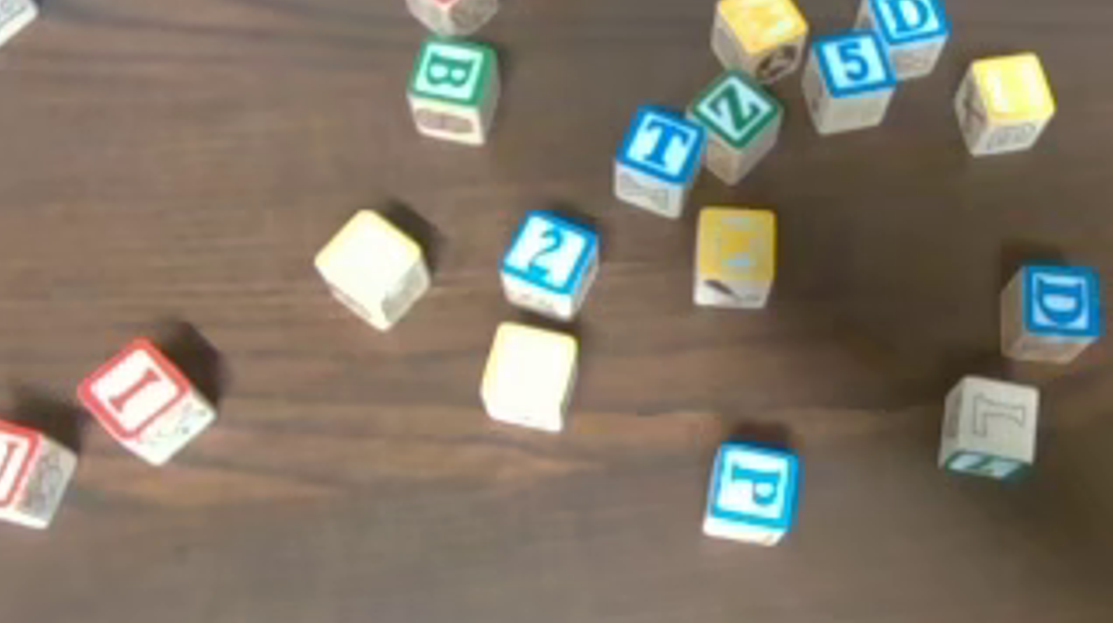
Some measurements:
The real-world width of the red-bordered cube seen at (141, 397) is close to 4.0 cm.
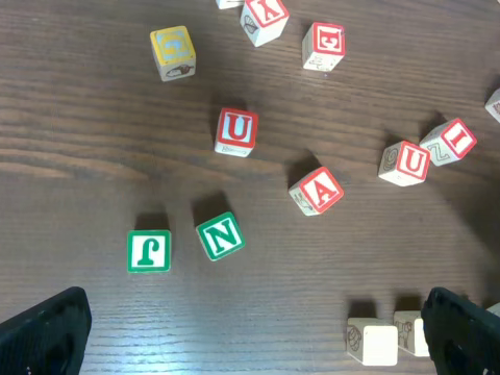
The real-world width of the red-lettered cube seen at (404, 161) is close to 4.1 cm.
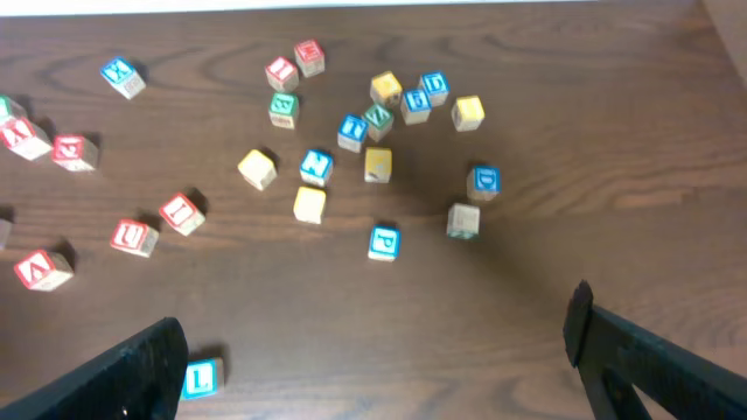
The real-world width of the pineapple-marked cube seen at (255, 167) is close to 4.0 cm.
